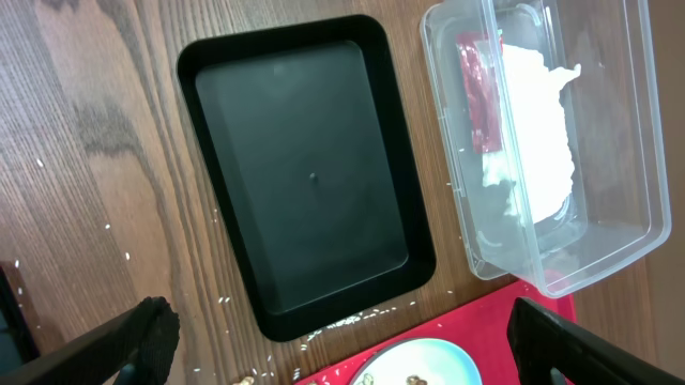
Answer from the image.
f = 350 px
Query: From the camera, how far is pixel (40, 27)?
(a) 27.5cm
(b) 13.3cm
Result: (a)
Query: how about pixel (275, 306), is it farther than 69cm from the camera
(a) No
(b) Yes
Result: (a)
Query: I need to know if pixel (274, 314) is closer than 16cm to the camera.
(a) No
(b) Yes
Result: (a)
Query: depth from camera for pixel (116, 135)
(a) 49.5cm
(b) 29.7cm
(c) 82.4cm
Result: (b)
